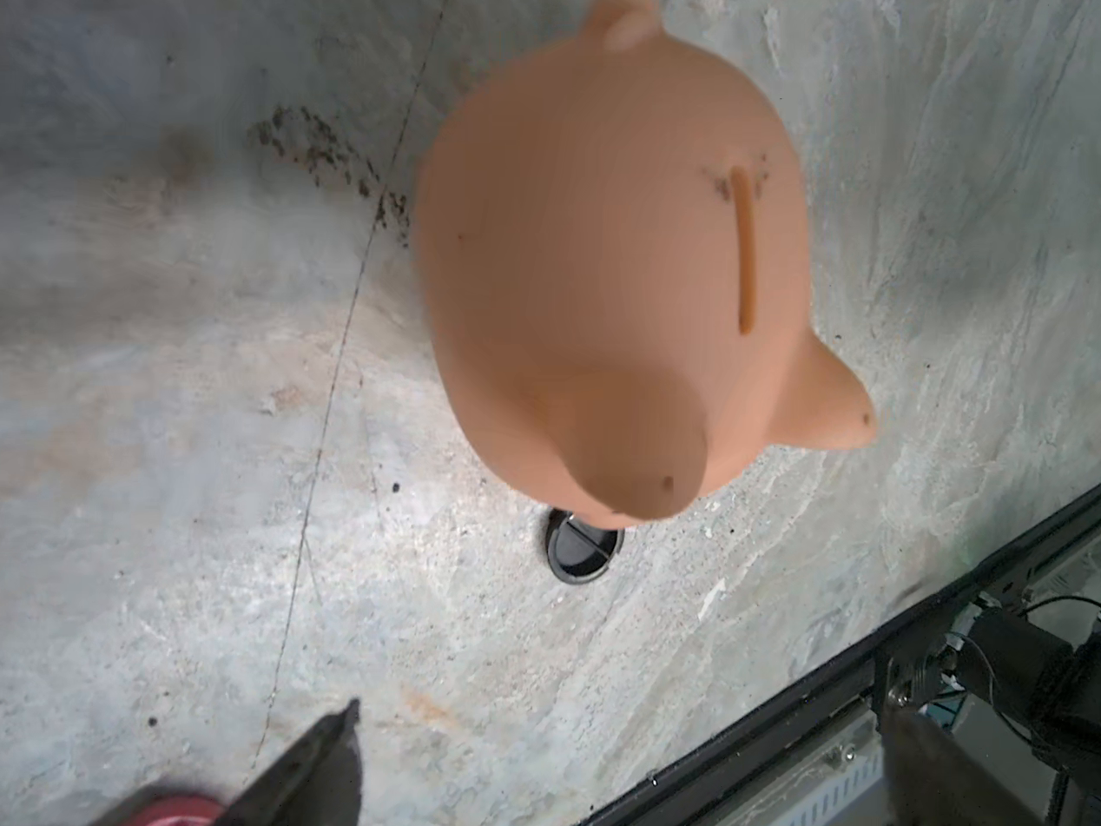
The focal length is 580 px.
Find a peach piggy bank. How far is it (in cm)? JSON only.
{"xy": [610, 234], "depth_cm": 11.5}
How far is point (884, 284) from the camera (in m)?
0.313
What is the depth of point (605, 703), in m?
0.271
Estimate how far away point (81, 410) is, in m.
0.148
